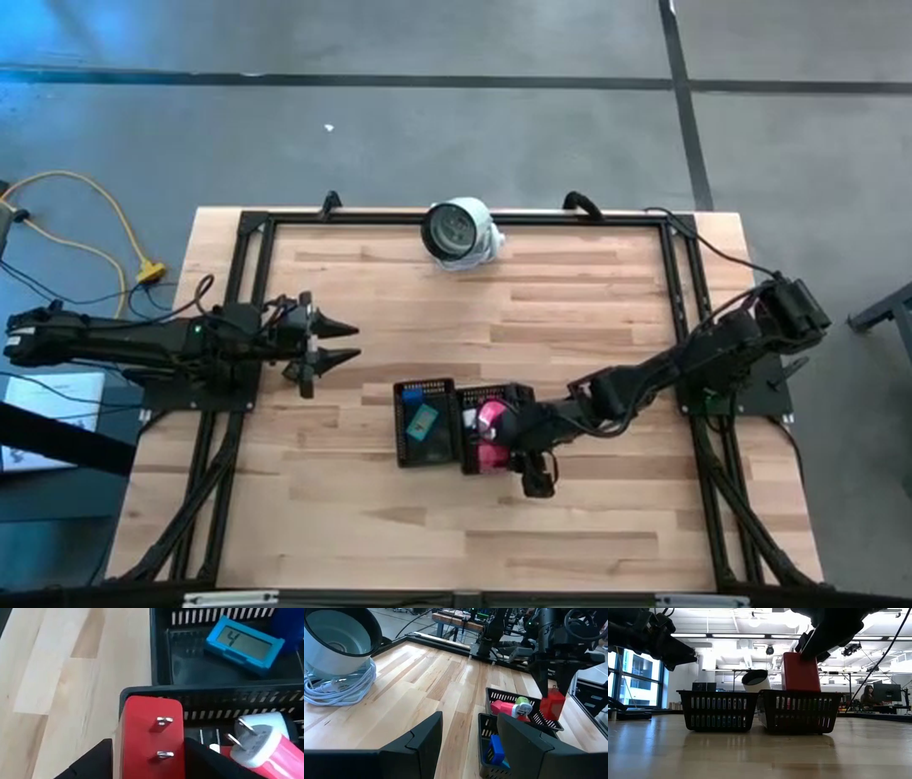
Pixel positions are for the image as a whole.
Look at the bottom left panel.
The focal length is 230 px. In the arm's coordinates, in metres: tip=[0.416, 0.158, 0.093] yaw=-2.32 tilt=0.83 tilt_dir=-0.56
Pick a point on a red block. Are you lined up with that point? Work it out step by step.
Red block: pixel (151, 749)
Going straight down, the gripper lands at: (151, 746)
Error right in the picture ~ 0.001 m
Error up in the picture ~ -0.004 m
Picture right, in the arm's axes = (cos(yaw), sin(yaw)) = (cos(-2.32), sin(-2.32)) = (-0.681, -0.732)
Picture up, in the arm's axes = (-sin(yaw), cos(yaw)) = (0.732, -0.681)
Move = error right * picture right + error up * picture up = 0.001 * (-0.681, -0.732) + (-0.004) * (0.732, -0.681) = (-0.004, 0.002) m
Goal = tip + move = (0.416, 0.158) + (-0.004, 0.002) = (0.412, 0.160) m
Length of the move = sqrt((-0.004)**2 + 0.002**2) = 0.004 m
Lined up (within 0.02 m)? 0.004 < 0.02, so yes
